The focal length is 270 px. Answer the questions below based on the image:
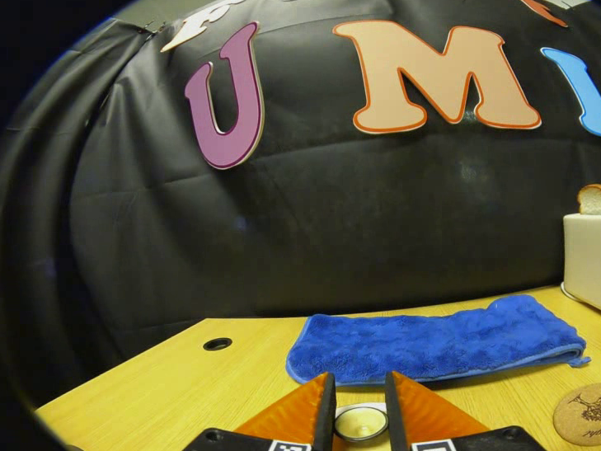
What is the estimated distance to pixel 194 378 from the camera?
0.270 metres

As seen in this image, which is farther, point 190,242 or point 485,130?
point 190,242

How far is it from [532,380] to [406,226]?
304 mm

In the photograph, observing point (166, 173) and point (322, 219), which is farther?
point (166, 173)

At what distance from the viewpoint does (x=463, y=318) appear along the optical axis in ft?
0.844

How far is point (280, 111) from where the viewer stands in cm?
42.7

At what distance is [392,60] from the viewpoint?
1.144 feet

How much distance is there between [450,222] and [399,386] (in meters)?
0.324

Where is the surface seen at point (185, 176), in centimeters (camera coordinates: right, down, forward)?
(-25.2, -12.4, 52.4)

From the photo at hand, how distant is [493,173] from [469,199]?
2.61 inches

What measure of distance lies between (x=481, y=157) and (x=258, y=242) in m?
0.414

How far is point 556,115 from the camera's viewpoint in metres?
0.268

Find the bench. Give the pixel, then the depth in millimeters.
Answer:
(181,383), 257 millimeters

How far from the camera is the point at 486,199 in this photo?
1.089ft

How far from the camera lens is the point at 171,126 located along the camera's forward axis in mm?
534

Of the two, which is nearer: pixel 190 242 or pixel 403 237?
pixel 403 237

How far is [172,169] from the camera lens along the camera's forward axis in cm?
53.3

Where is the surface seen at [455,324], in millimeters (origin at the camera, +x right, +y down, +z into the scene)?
(177, 129, 246)
